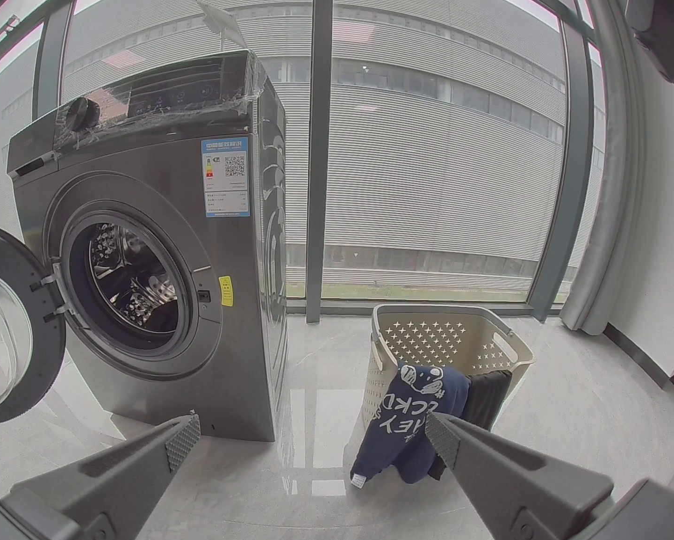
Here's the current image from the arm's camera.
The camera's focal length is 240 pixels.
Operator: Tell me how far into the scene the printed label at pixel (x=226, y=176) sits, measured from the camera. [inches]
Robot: 12.0in.
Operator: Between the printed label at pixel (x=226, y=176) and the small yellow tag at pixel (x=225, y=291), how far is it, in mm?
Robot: 177mm.
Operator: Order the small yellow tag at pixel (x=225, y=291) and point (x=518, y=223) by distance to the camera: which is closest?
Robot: The small yellow tag at pixel (x=225, y=291).
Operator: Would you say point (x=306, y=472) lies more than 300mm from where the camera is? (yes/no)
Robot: Yes.
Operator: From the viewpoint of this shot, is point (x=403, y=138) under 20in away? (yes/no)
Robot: No.
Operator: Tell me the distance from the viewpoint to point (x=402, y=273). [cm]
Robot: 128.7cm.
